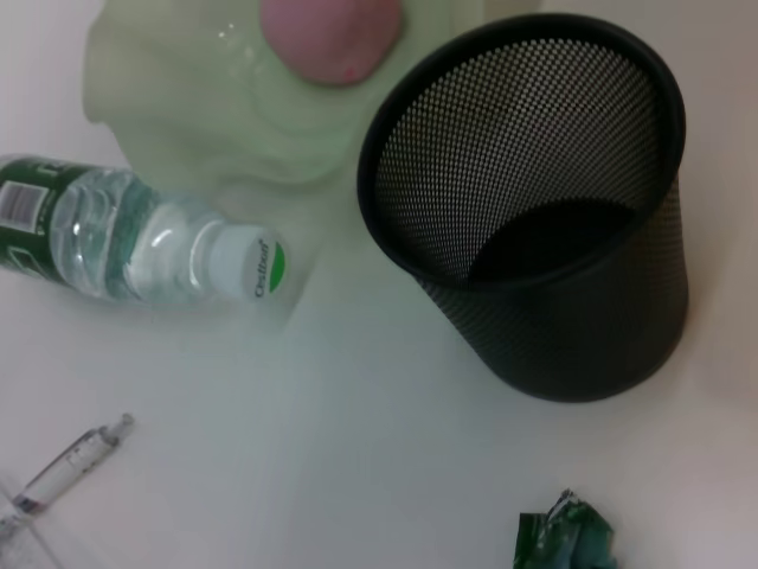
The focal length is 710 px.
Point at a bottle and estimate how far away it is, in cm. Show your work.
Position in the image: (85, 228)
Endpoints: (131, 301), (147, 186)
Apparent span = √((147 − 131)² + (301 − 186)²) = 116 px
Physical span ≈ 5.1 cm
Depth = focal length × physical span / apparent span = 710 × 5.1 / 116 = 31.2 cm
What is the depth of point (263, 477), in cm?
28.8
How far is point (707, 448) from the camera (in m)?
0.232
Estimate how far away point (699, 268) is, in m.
0.257
